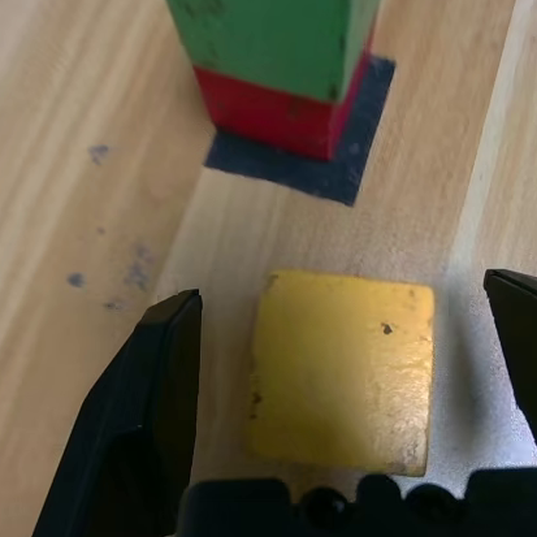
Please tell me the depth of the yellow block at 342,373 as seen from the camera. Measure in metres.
0.105 m
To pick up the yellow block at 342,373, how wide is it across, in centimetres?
3.7 cm
